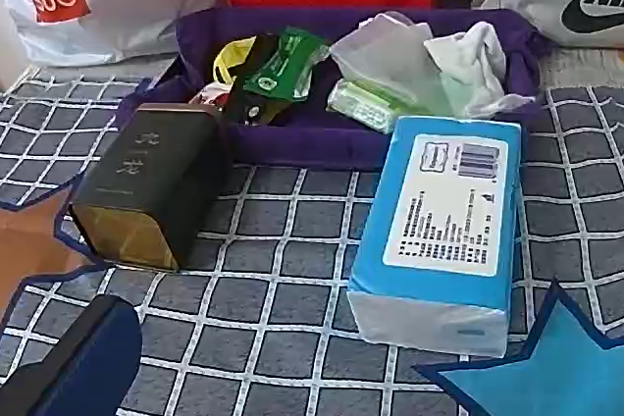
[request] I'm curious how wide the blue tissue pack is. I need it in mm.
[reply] 89 millimeters
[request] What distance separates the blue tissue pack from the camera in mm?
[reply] 341 millimeters
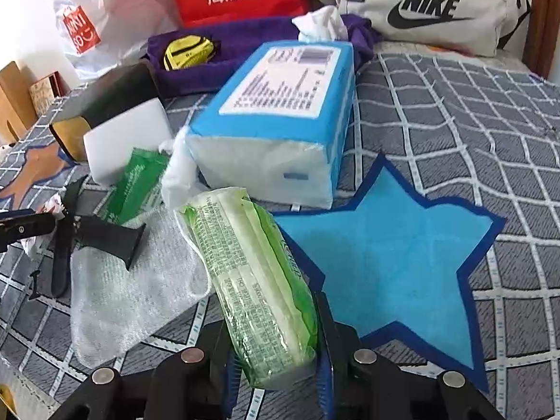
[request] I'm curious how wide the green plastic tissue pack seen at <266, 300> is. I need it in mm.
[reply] 30 millimeters
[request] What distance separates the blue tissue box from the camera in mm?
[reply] 156 millimeters
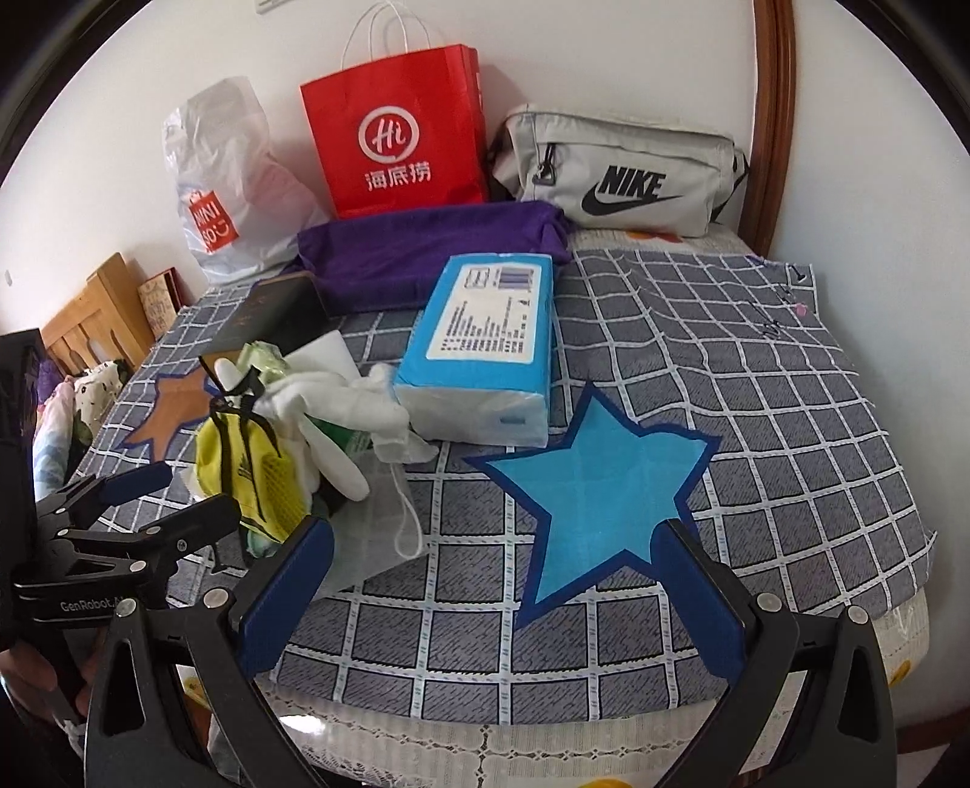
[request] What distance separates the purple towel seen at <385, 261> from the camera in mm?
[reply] 414 millimeters
